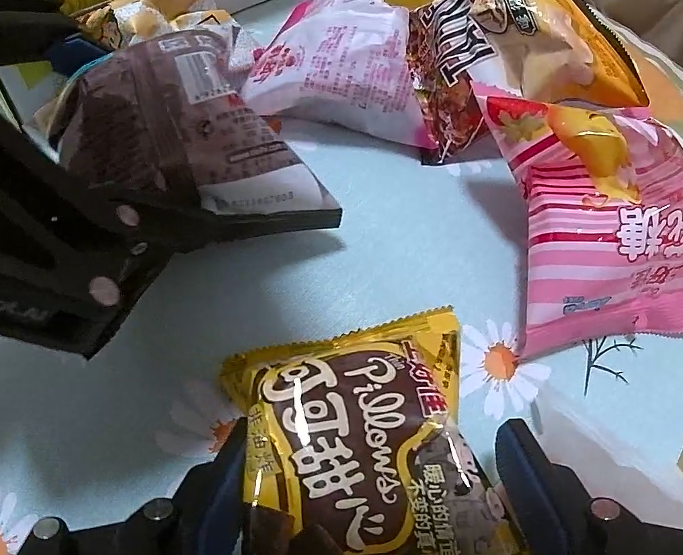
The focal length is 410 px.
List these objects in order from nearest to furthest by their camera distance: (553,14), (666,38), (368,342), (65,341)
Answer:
(65,341) < (368,342) < (553,14) < (666,38)

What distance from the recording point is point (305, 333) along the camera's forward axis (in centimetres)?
15.2

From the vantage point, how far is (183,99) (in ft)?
0.377

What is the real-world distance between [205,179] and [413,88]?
0.107 metres

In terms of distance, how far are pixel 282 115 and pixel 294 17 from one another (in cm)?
7.1

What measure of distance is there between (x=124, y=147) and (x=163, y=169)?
0.016 meters

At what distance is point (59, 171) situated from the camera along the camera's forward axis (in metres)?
0.073

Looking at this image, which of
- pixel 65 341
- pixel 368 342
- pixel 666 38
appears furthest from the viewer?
pixel 666 38

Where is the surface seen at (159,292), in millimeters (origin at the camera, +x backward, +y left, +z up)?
(-157, 74, -5)

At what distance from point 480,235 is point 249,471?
13.8 cm

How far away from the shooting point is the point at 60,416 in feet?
0.427

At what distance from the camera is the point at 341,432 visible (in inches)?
3.63

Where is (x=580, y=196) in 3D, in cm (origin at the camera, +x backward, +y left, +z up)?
(-13.2, -8.7, 3.2)

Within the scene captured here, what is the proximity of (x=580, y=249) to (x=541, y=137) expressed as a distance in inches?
1.74

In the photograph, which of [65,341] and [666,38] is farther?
[666,38]

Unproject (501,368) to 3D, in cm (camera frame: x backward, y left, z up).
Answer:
(-14.7, -6.1, -3.4)

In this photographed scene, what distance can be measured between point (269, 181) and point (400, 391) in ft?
0.255

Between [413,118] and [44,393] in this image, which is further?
[413,118]

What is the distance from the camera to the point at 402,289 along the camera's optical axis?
163 millimetres

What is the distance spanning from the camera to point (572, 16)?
0.154m

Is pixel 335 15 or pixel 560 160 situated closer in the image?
pixel 560 160

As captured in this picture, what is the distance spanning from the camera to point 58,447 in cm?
12.4

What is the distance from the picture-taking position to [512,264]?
0.171m
